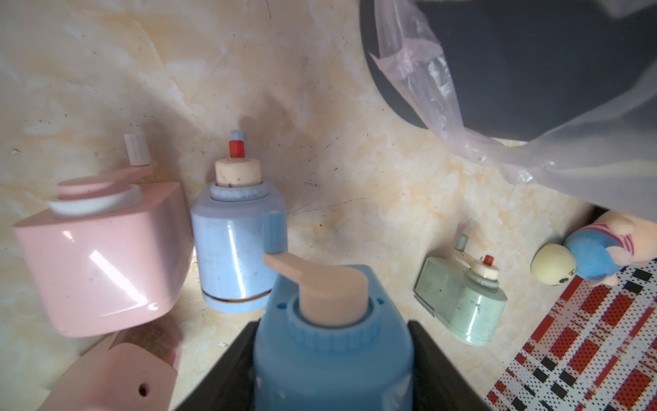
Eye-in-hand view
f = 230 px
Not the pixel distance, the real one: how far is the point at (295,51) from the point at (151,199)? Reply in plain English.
It's about 14.9 centimeters.

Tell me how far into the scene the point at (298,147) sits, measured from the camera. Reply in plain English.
Roughly 21.2 centimeters from the viewpoint.

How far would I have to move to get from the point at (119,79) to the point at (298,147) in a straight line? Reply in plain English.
My estimate is 13.0 centimeters.

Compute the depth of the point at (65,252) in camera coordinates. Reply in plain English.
Estimated at 10.8 centimeters.

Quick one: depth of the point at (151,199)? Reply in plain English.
13.8 centimeters or so.

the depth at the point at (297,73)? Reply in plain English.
It's 19.5 centimeters away.

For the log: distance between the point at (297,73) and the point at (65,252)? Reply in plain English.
About 17.9 centimeters apart.

